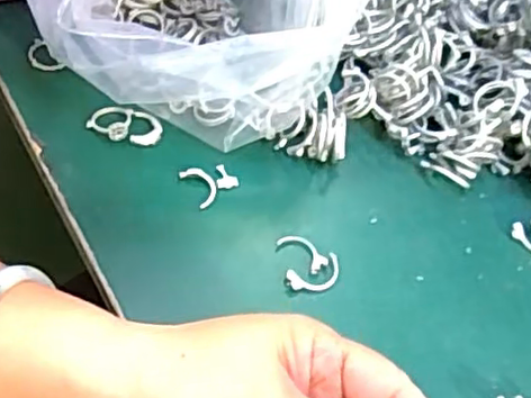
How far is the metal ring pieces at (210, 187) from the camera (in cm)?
36.0
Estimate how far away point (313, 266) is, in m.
0.33
